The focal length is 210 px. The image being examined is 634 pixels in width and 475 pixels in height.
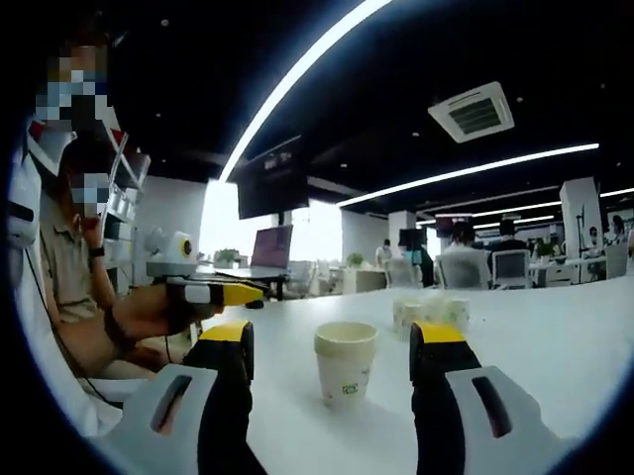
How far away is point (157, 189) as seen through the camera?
3527 mm

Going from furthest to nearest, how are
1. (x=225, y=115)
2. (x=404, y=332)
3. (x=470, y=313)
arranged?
(x=225, y=115), (x=470, y=313), (x=404, y=332)

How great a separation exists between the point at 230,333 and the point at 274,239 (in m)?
1.06

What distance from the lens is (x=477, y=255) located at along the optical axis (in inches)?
48.48

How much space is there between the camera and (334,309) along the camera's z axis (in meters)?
0.76

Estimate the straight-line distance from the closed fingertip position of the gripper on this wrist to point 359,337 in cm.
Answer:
12.9

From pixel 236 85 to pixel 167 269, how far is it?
270.7 cm

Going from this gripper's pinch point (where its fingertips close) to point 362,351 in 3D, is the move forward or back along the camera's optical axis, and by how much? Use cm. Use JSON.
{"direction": "forward", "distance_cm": 5.5}

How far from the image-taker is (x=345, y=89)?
82.56 inches

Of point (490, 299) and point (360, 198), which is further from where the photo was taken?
point (360, 198)

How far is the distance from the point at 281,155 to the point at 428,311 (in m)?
0.97

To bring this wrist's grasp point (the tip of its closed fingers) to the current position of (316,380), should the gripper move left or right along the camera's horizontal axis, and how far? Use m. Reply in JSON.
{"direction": "left", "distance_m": 0.030}

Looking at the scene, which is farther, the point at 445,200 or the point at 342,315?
the point at 445,200

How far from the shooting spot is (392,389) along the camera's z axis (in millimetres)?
220

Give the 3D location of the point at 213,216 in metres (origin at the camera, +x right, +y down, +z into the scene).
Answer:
(-2.739, -0.344, 4.433)

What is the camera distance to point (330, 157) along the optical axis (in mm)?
3743

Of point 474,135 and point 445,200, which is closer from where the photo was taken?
point 474,135

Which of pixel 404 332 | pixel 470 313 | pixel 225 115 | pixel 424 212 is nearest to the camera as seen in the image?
pixel 404 332

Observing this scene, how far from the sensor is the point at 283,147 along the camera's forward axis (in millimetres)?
1017

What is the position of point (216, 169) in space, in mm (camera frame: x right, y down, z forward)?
(-2555, -1388, 4133)

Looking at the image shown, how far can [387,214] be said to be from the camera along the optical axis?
6.52 meters

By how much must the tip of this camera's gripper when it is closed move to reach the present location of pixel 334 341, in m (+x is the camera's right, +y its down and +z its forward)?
(-0.006, 0.053, 0.057)

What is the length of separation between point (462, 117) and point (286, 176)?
7.400 feet

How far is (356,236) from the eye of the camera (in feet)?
20.35

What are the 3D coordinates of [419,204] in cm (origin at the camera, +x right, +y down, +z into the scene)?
(266.0, -77.8, 574.6)

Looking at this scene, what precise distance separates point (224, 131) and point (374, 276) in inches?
159.01

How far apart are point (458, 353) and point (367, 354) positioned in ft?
0.47
